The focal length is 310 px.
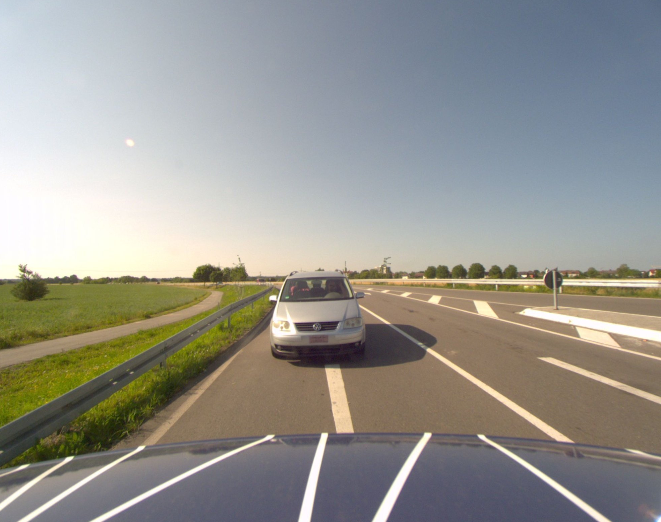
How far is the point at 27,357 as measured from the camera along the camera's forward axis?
972cm

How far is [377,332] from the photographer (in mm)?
8421

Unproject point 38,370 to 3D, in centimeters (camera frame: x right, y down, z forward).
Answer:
(-786, 295, 788)

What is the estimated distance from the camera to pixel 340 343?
5.01 metres

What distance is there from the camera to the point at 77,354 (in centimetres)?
977

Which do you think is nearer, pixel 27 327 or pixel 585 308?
pixel 585 308

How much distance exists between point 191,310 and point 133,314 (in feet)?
24.4

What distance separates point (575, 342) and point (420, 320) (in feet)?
13.7

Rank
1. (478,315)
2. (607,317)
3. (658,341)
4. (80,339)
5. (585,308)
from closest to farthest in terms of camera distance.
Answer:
1. (658,341)
2. (607,317)
3. (478,315)
4. (585,308)
5. (80,339)

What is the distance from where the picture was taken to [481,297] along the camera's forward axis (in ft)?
56.5

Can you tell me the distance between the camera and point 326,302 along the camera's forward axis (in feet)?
20.7

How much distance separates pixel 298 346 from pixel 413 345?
123 inches

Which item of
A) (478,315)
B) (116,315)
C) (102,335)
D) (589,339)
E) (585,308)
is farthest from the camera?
(116,315)

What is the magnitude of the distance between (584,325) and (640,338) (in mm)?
1466

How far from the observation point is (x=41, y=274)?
5540 centimetres

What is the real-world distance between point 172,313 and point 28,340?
15151mm

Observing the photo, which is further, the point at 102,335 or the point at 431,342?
the point at 102,335

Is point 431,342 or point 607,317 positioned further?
point 607,317

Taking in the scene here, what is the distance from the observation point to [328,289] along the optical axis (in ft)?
23.3

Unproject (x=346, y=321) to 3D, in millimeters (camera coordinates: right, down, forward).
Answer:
(282, 1054, 5226)

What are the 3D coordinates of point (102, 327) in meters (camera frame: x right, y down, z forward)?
(-13.45, 3.91, 17.54)

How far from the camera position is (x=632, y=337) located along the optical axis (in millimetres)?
6495

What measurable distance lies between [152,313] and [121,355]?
18.4 m
